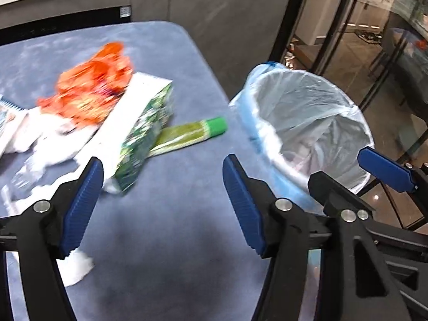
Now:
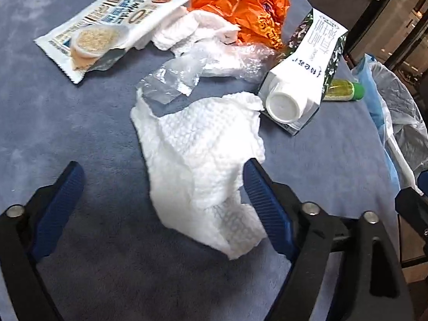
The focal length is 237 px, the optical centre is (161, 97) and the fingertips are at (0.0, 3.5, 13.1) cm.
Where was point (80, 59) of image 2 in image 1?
out of view
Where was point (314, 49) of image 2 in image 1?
[117, 125]
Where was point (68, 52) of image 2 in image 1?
out of view
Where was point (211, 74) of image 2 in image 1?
[51, 163]
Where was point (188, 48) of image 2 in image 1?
[38, 146]
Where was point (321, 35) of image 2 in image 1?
[128, 106]
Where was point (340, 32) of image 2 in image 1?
[154, 92]
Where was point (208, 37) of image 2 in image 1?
[51, 132]
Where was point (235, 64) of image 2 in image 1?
[71, 149]
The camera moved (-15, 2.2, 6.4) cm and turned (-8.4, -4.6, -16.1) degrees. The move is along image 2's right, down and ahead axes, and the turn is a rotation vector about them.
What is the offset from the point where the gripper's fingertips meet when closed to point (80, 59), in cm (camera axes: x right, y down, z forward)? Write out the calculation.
Match in image 1: out of view, so can't triangulate
Estimated depth: about 17.1 cm
Right of the camera: about -6.1 cm
Down from the camera: about -2.9 cm
Offset = (right, down, depth) - fingertips = (-6.1, -2.9, 17.1) - (0.0, 3.5, 13.1) = (-6.1, -6.4, 4.0) cm
Between the fingers? no
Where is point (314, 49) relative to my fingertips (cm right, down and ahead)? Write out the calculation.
Match in image 1: (117, 125)
Lens distortion: too large to triangulate
Estimated depth: about 16.1 cm
Right of the camera: about 12.5 cm
Down from the camera: about -3.9 cm
Offset = (right, down, depth) - fingertips = (12.5, -3.9, 16.1) - (0.0, 3.5, 13.1) = (12.5, -7.4, 3.0) cm
Between the fingers? no
